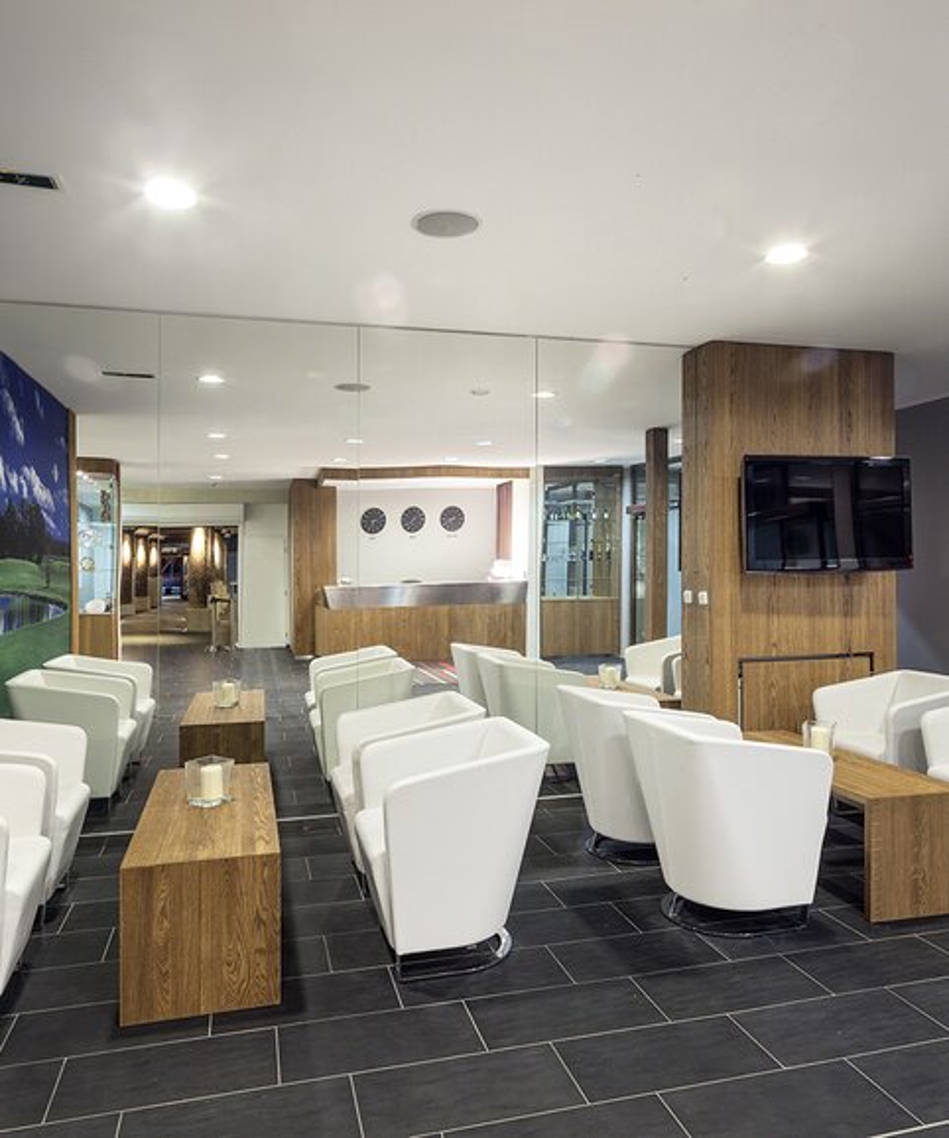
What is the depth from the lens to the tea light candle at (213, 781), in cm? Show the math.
Edge pixels: (211, 762), (213, 804)
True span across the view ≈ 16.3 cm
Span in the image = √((213 − 211)² + (804 − 762)²) = 42 px
Focal length ≈ 830 px
Depth = focal length × true span / span in the image = 830 × 16.3 / 42 = 322.1 cm
